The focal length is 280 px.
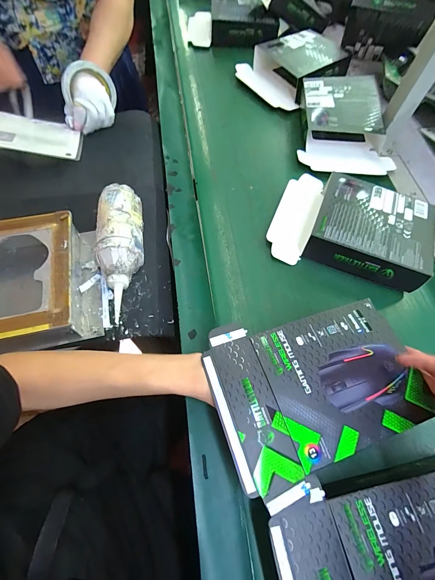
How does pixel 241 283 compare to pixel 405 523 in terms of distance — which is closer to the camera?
pixel 405 523

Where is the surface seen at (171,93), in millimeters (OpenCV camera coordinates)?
(-112, -474, 677)

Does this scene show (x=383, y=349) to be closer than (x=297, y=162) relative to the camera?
Yes

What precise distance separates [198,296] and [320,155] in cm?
41.6

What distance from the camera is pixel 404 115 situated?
21.64 inches

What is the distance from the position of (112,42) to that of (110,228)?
483 mm

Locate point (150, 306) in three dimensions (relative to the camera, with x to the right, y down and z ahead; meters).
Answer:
(-0.106, 0.026, 0.448)

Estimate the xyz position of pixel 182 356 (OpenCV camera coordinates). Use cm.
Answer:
(-4.4, 8.4, 35.4)

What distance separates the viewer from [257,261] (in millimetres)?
474

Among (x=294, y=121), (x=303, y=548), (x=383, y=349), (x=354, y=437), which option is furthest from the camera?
(x=294, y=121)

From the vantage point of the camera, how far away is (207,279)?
0.457 metres

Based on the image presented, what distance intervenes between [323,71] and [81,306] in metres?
0.741

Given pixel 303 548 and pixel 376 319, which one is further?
pixel 376 319

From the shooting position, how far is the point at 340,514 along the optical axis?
0.279m

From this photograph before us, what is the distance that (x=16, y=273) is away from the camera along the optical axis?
1.540ft

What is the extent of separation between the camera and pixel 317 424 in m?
0.313

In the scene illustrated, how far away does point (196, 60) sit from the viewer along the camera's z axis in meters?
0.750

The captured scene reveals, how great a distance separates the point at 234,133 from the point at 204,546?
0.740 m

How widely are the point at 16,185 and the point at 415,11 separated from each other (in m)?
0.895

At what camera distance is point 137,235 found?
44.9cm

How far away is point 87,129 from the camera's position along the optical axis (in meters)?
0.599

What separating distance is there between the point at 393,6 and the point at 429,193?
0.422m

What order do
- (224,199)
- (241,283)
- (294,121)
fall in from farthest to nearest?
(294,121)
(224,199)
(241,283)
